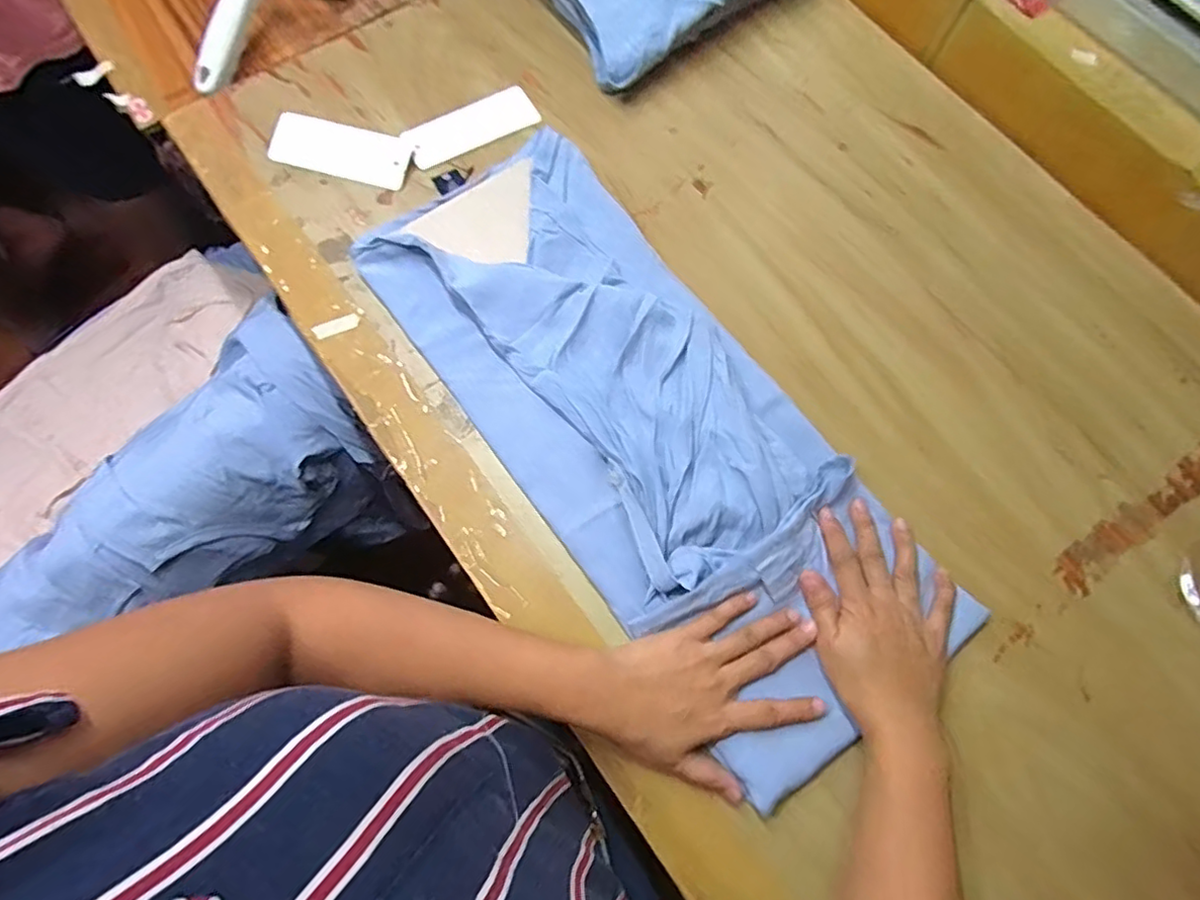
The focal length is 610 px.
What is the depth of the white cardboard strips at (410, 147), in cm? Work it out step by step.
Endpoints: (267, 154), (541, 121)
Actual span: about 24.1 cm
Span in the image = sqrt((541 - 267)^2 + (154 - 121)^2) = 276 px
Depth = focal length * actual span / span in the image = 610 * 24.1 / 276 = 53.3 cm
